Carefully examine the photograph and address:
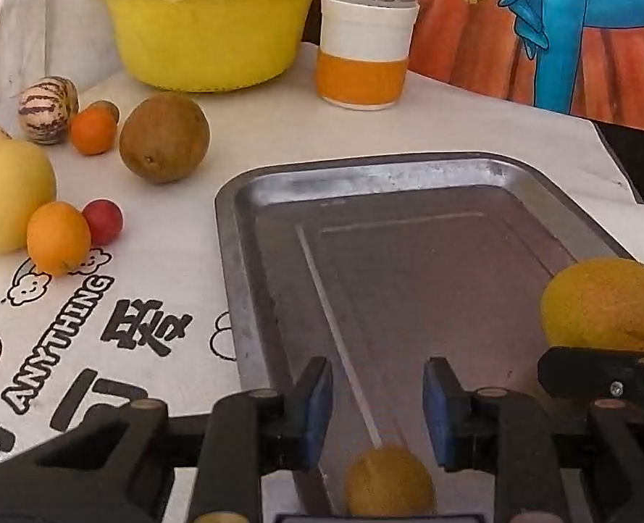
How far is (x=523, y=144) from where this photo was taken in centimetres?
42.0

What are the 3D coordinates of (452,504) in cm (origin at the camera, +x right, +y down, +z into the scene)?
(4.1, 8.1, 16.1)

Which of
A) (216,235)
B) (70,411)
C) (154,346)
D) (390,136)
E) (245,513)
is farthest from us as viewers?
(390,136)

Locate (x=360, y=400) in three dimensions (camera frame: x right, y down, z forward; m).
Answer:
(0.014, 0.053, 0.198)

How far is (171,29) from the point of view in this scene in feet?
1.232

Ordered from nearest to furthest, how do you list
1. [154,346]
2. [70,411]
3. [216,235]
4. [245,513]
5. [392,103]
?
[245,513], [70,411], [154,346], [216,235], [392,103]

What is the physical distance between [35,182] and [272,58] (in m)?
0.254

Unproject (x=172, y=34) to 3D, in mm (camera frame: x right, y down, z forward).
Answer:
(-119, -173, 380)

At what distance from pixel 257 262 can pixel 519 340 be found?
0.419ft

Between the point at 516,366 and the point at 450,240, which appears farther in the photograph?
the point at 450,240

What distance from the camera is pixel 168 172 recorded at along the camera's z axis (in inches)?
11.91

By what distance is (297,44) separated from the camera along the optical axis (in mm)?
453

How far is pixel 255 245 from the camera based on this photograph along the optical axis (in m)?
0.272

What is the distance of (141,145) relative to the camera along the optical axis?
0.963ft

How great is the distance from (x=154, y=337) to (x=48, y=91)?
0.745ft

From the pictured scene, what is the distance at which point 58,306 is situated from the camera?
226 mm

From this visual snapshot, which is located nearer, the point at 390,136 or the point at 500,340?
the point at 500,340

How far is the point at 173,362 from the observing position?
0.208m

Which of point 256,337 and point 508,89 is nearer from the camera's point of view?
point 256,337

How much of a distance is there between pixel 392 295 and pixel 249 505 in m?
0.187

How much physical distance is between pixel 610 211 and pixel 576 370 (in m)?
0.207

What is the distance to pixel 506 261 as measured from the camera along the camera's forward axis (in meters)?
0.273

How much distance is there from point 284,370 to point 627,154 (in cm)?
81.1
